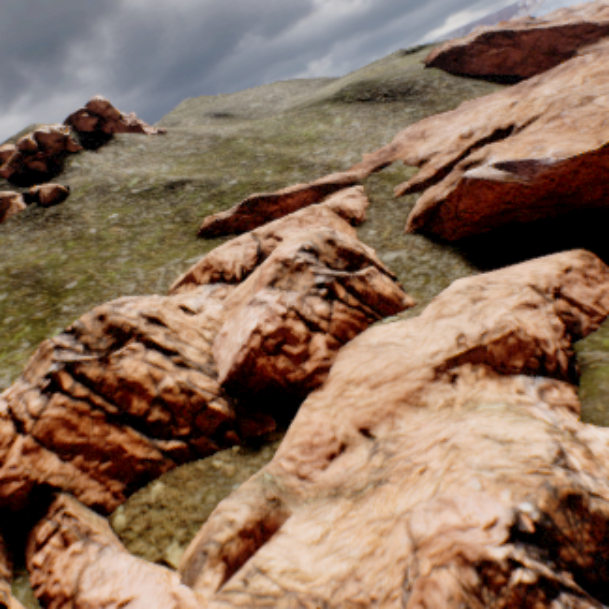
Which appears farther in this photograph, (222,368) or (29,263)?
(29,263)

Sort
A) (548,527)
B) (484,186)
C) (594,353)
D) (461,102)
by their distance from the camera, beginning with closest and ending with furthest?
(548,527) < (594,353) < (484,186) < (461,102)

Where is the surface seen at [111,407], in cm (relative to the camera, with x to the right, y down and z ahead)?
(-1133, 571, 3589)

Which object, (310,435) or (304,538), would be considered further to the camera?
(310,435)

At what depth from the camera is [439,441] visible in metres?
27.3

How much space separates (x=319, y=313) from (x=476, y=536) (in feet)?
65.2

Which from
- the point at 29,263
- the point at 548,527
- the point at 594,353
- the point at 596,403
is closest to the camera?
the point at 548,527

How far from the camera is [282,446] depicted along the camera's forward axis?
35.1 metres

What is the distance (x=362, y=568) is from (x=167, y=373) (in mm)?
17272

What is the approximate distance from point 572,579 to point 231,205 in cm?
5135

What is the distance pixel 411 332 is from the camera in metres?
38.5

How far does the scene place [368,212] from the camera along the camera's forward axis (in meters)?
58.2

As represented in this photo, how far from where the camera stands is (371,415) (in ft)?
111

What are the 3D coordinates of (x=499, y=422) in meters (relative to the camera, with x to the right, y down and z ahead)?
(8.16, 4.69, 27.59)

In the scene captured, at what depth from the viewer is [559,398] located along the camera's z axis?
3343 centimetres

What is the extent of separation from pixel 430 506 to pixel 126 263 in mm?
42395

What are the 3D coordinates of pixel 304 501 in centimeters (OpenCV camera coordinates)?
(-15, 924, 3177)

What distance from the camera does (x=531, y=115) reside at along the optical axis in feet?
180

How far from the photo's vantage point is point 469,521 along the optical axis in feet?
74.3

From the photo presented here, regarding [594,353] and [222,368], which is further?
[222,368]

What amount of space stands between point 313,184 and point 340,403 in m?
32.1

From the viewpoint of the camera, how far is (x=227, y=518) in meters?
29.4
